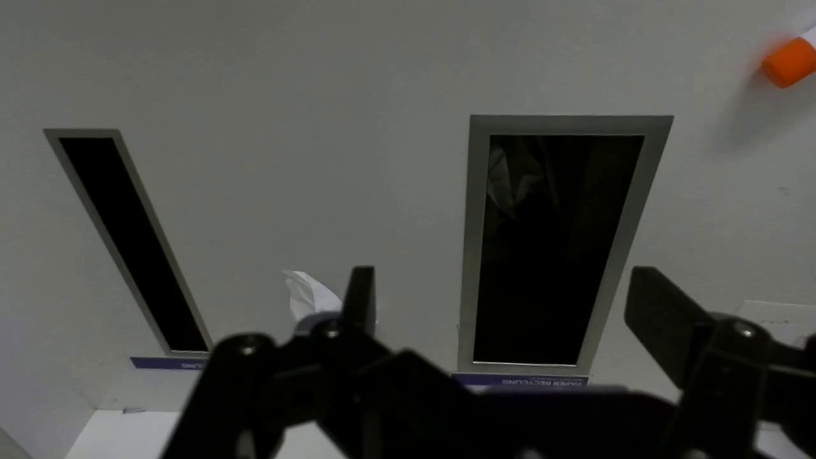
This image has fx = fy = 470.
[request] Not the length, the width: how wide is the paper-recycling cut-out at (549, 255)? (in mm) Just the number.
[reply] 162
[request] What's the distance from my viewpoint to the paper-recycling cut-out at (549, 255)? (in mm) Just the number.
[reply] 469
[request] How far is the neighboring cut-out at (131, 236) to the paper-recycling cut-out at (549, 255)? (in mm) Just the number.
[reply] 429
